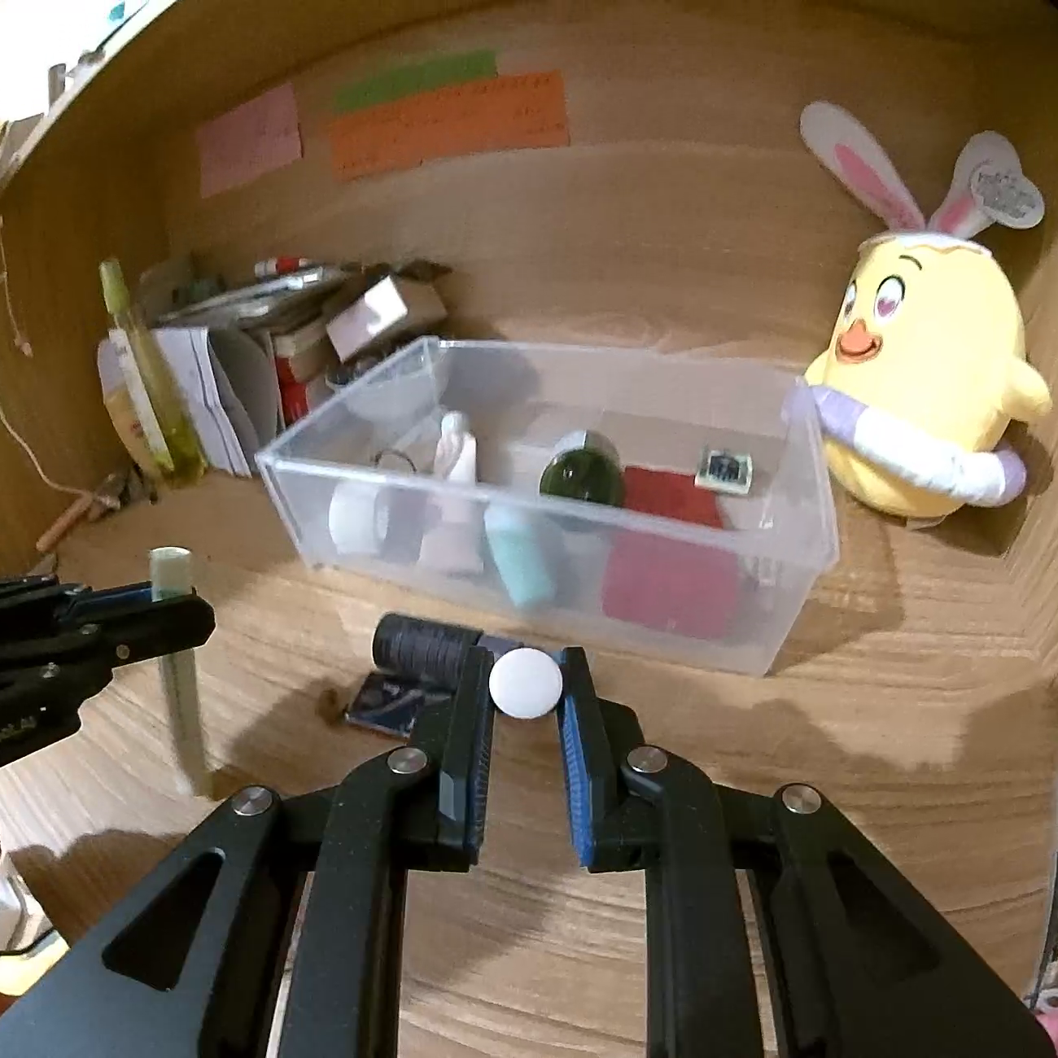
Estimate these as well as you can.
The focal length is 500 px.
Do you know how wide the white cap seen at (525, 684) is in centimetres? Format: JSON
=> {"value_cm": 1.5}
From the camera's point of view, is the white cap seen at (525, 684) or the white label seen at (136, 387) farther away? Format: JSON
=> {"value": "white label"}
